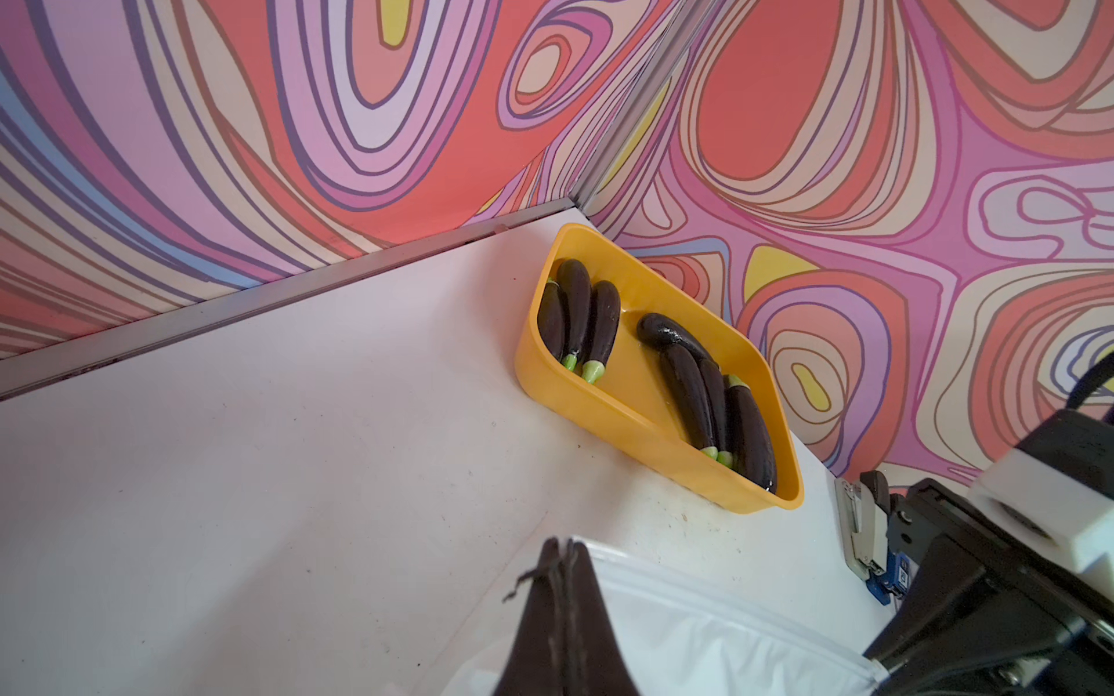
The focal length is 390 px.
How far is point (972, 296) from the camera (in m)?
0.51
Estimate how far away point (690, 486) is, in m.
0.42
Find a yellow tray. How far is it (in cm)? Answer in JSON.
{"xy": [624, 409], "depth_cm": 35.6}
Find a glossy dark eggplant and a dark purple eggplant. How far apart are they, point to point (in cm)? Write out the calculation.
Glossy dark eggplant: at (659, 332), depth ≈ 52.2 cm
Dark purple eggplant: at (605, 293), depth ≈ 49.2 cm
Difference in the image plane ≈ 8.8 cm
Depth difference = 52.2 - 49.2 = 3.0 cm
Straight-line distance = √(difference in the image plane² + depth difference²) = √(8.8² + 3.0²) = 9.3 cm
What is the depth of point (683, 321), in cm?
54.9
